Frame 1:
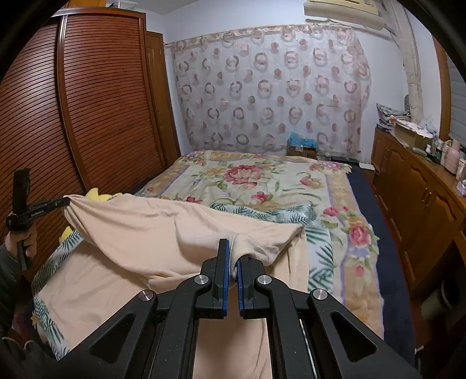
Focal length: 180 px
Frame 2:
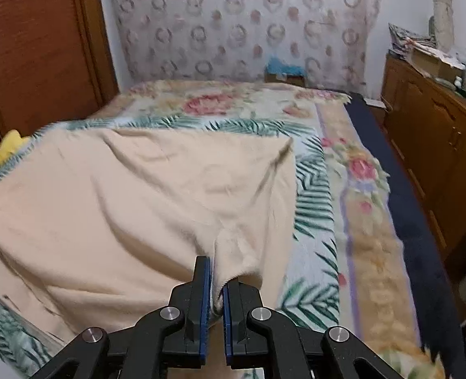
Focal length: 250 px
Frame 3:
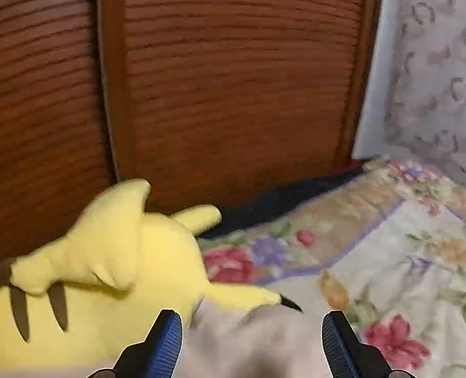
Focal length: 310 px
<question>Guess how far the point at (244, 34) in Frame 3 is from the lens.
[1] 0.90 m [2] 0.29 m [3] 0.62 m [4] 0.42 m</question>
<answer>[3]</answer>
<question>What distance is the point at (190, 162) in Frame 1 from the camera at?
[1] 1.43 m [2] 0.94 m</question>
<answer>[1]</answer>
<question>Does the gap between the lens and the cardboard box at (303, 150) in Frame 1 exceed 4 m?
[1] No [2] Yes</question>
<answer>[1]</answer>
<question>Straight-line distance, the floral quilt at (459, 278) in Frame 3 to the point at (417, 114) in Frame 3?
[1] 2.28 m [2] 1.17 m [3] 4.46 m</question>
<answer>[2]</answer>
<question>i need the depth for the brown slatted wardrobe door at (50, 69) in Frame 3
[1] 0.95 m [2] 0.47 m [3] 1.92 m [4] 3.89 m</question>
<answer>[2]</answer>
